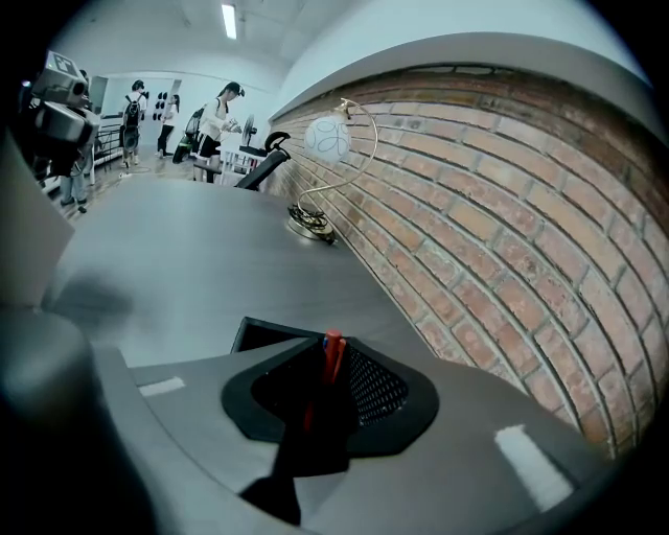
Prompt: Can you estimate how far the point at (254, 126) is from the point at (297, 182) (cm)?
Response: They're about 344 cm apart.

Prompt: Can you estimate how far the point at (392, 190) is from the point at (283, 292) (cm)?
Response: They're about 40 cm apart.

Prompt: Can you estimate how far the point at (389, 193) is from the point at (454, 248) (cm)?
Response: They're about 24 cm apart.

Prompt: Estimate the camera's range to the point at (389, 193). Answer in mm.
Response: The depth is 429 mm.

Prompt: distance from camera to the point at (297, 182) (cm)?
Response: The point at (297, 182) sits about 104 cm away.

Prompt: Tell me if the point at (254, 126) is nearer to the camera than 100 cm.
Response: no

